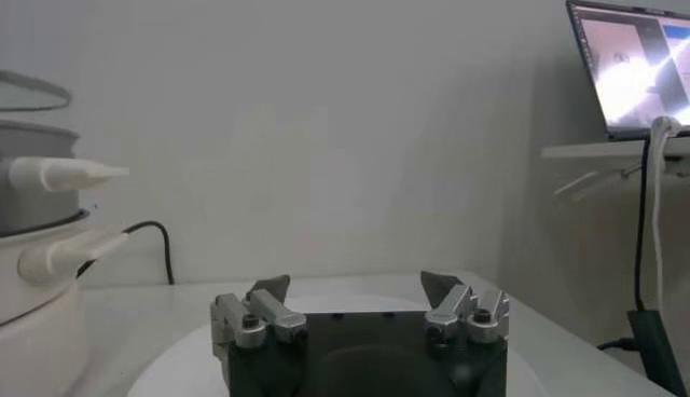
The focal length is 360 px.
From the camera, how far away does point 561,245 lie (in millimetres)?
668

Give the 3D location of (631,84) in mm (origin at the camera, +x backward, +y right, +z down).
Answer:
(-528, 426, -181)

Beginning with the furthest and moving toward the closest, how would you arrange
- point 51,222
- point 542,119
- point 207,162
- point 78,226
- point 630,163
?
point 542,119, point 207,162, point 630,163, point 78,226, point 51,222

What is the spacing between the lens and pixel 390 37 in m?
0.57

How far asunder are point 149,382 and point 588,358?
40.1 cm

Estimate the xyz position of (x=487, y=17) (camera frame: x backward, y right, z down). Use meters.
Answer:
(-0.589, 0.234, -0.313)

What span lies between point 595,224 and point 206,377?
2.329ft

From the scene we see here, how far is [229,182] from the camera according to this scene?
562 millimetres

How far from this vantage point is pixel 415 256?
2.056 ft

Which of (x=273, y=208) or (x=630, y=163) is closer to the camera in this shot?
(x=630, y=163)

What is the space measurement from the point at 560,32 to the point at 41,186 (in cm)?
74.5

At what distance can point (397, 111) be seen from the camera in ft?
1.93

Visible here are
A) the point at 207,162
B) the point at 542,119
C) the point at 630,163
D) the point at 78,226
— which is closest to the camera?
the point at 78,226

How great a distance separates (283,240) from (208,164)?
167mm

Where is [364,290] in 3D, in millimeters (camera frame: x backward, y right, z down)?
(-536, 26, 129)

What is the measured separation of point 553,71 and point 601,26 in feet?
0.29

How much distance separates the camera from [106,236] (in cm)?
28.9

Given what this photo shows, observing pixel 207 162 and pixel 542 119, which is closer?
pixel 207 162

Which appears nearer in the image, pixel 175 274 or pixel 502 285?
pixel 175 274

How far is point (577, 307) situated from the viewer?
693mm

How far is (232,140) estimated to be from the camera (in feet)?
1.82

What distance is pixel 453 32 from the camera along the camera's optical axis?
22.97 inches

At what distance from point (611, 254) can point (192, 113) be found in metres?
0.80
